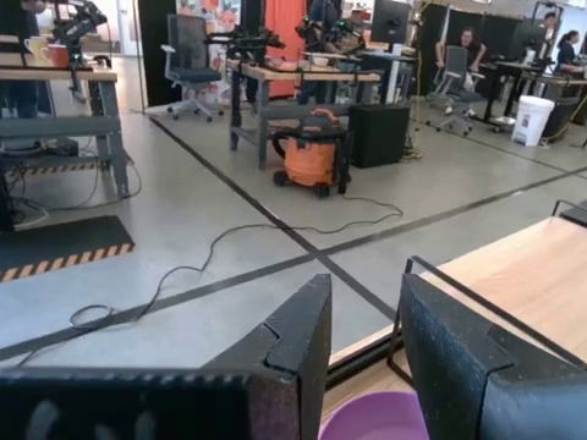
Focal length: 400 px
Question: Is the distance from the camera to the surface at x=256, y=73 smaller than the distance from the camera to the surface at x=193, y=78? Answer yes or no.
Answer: yes

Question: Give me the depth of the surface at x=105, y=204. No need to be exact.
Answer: 9 feet

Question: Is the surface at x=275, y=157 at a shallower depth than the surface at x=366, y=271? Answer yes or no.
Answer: no

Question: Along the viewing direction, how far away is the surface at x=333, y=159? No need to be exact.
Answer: 11 feet

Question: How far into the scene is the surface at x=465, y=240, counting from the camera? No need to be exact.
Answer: 9 feet

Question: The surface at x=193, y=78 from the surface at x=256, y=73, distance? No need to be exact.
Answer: 6 feet

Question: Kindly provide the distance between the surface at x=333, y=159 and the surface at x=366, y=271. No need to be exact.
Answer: 4 feet

